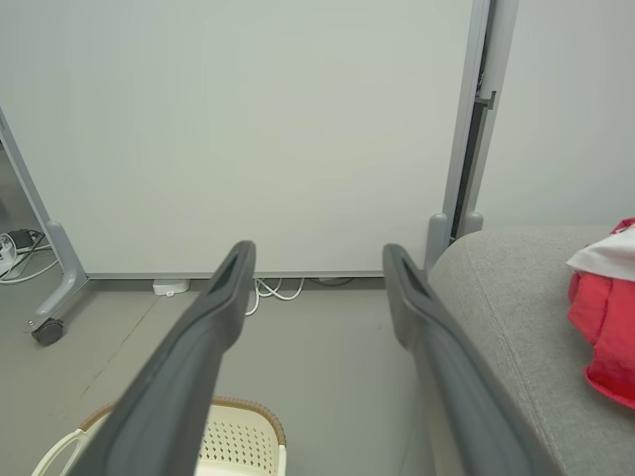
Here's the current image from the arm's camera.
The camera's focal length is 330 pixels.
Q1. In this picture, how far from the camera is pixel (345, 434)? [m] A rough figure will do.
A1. 0.56

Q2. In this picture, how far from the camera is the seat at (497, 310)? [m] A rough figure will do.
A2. 0.34

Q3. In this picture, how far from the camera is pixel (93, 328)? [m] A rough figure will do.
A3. 0.81

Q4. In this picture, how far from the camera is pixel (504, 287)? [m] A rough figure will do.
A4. 0.36

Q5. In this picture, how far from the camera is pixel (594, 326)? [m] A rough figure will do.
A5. 0.24

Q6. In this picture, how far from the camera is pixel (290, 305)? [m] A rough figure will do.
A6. 0.85

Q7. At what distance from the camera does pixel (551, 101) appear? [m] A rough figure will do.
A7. 0.59

